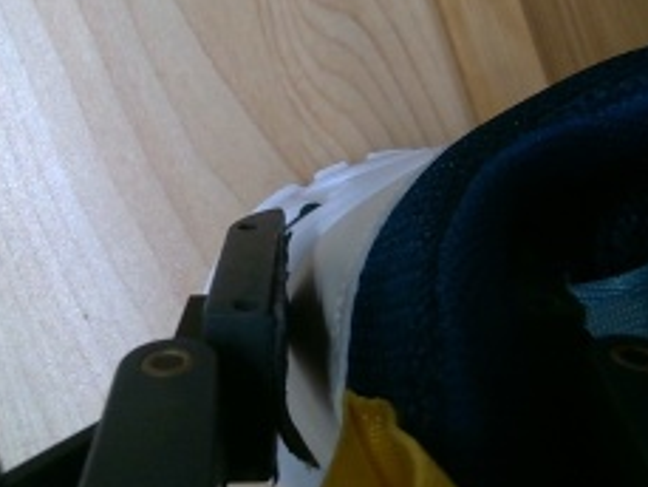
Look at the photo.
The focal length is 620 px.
The estimated depth of the surface at (x=374, y=137) from the camera is 16.6cm.
Comparing the surface at (x=43, y=9) and the surface at (x=408, y=366), the more distant object is the surface at (x=43, y=9).
The camera's distance to the surface at (x=377, y=386) comes out to 7.4cm.
From where the picture was taken, the surface at (x=140, y=460) is about 5.5cm away.
Measured from the camera, the surface at (x=479, y=75) is 16.1cm away.
Relative to the camera, the surface at (x=516, y=4) sits at a depth of 16.0cm.
From the surface at (x=408, y=366) to the surface at (x=377, y=386) it is 0.5cm.
